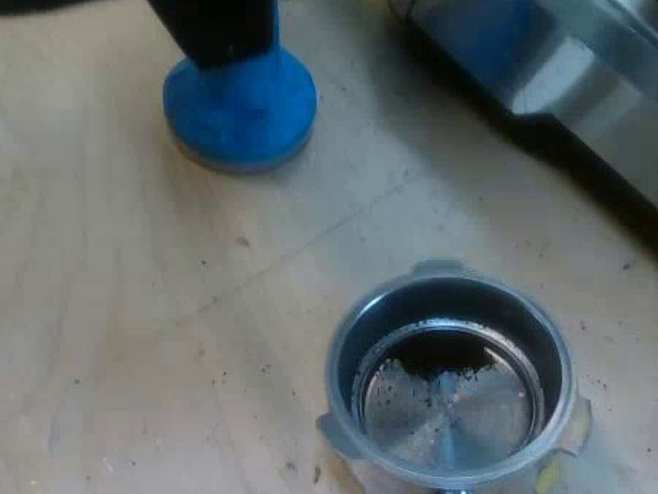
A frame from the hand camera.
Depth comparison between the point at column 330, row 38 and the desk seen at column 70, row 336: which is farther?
the point at column 330, row 38

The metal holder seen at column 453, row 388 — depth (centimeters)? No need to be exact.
23 centimeters

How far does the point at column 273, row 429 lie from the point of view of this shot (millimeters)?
241 millimeters

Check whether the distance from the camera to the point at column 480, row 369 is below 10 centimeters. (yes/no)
no

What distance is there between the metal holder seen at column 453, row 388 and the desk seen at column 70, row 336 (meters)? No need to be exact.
0.11 meters

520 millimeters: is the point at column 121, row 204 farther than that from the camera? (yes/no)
no

